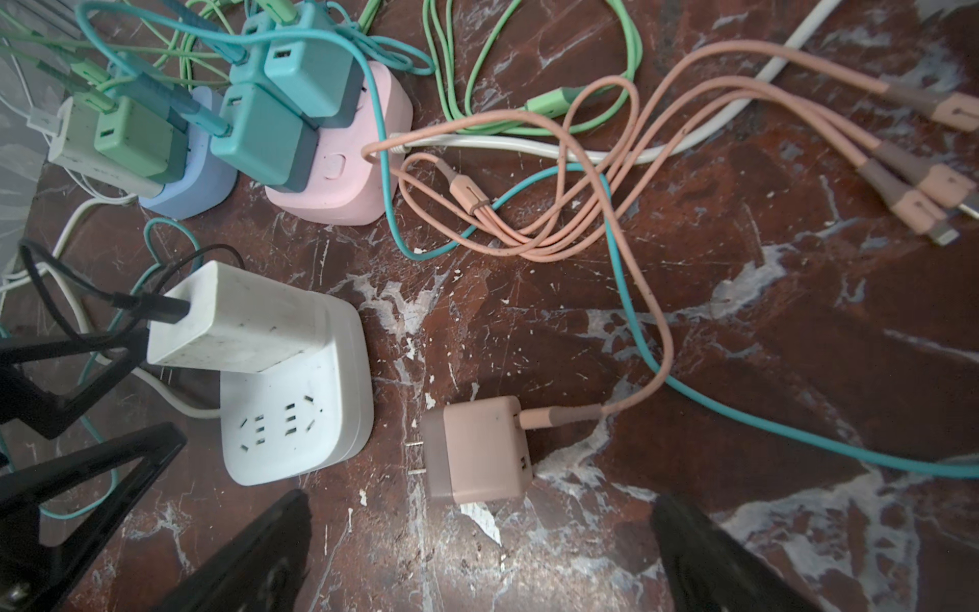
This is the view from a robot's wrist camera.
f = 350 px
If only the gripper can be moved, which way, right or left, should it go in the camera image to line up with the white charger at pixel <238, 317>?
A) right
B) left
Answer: B
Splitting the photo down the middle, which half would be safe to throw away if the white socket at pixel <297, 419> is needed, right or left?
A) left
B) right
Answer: B
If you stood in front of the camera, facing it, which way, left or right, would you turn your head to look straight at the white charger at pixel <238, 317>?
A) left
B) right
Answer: B
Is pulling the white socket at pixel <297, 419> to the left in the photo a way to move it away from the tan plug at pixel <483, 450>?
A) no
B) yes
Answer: B
